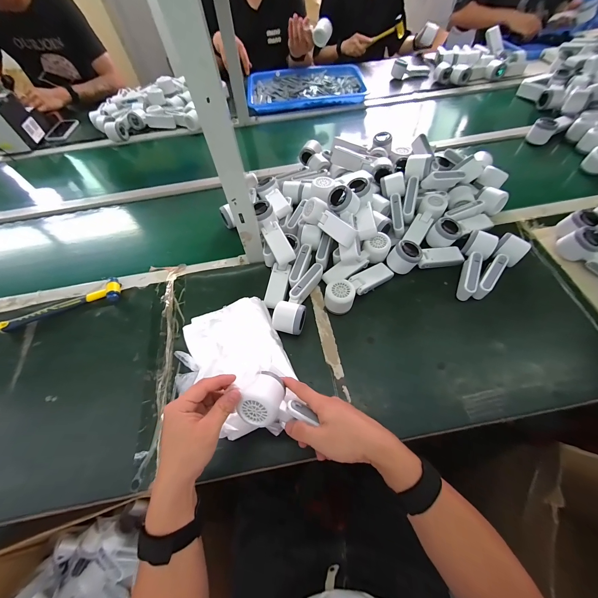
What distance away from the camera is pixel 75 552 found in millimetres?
671

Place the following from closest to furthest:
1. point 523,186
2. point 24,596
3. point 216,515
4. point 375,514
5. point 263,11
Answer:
point 375,514 → point 216,515 → point 24,596 → point 523,186 → point 263,11

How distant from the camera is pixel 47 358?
1.747 feet

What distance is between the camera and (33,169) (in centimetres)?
101.6

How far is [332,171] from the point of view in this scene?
73.6cm

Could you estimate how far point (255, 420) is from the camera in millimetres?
354

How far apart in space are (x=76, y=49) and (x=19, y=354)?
1351 millimetres

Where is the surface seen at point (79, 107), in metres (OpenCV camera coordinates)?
(-0.928, -0.812, 1.114)

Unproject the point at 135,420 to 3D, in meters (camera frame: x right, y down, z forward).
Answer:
(-0.288, 0.214, 0.465)

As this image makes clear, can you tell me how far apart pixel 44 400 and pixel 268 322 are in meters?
0.435

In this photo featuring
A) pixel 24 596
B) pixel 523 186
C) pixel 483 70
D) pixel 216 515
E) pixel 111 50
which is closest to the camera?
pixel 216 515

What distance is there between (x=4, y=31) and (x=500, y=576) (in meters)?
2.034

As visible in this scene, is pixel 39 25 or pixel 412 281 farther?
pixel 39 25

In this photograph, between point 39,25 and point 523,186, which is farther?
point 39,25

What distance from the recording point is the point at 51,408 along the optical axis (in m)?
0.480

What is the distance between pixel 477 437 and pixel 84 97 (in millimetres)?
2092

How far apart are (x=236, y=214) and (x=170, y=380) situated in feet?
1.091

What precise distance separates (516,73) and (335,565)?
1653 mm

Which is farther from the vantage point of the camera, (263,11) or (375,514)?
(263,11)

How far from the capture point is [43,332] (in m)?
0.562

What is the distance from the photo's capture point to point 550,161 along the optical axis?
2.792ft

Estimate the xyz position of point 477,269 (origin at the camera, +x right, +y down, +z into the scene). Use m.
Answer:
(0.364, -0.061, 0.537)

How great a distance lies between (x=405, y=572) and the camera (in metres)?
0.457
